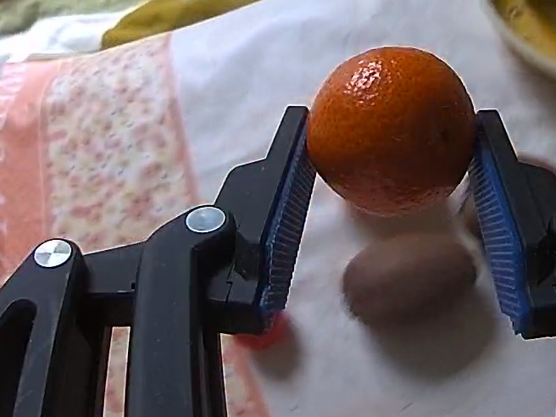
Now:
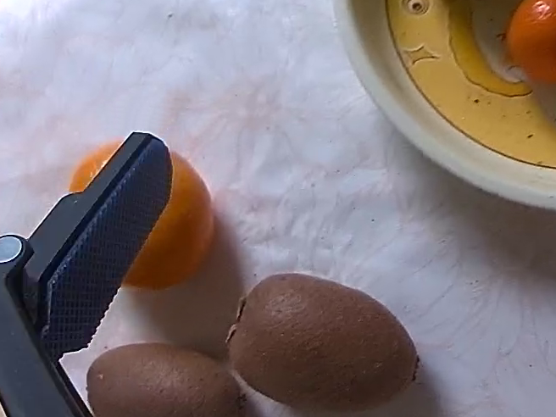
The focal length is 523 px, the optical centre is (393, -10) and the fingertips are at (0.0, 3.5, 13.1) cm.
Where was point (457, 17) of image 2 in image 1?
[541, 17]
